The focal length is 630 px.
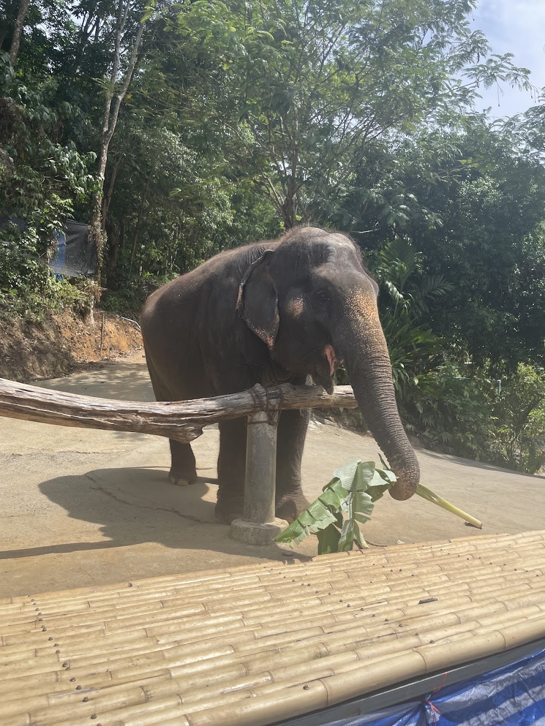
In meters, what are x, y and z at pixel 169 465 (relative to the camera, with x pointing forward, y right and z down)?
(7.02, -1.14, 1.13)

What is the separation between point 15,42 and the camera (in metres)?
13.1

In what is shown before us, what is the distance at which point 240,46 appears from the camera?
32.6 ft

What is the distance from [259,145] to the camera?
12.0 meters

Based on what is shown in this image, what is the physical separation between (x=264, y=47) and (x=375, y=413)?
25.9 feet

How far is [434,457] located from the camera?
393 inches

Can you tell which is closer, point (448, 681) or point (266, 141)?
point (448, 681)

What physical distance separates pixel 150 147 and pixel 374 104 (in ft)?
27.2

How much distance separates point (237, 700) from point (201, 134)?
1143 cm

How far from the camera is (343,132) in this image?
1146 centimetres

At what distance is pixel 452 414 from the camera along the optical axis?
12.5m

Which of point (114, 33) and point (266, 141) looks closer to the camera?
point (266, 141)

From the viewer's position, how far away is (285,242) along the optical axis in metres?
4.70

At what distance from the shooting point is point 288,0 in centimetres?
1014

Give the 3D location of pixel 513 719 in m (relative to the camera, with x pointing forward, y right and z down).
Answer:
(2.12, 0.81, 1.20)

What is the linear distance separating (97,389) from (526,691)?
368 inches

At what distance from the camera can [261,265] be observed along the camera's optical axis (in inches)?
183

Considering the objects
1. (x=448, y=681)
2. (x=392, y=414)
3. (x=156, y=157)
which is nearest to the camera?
(x=448, y=681)

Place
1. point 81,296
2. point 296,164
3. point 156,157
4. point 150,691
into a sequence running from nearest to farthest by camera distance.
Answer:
point 150,691
point 296,164
point 81,296
point 156,157

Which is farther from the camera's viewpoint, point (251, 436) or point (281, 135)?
point (281, 135)

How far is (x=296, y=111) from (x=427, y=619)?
10205 millimetres

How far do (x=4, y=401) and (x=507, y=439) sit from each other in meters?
13.0

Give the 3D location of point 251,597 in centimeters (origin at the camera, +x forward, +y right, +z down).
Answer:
(243, -8, 90)
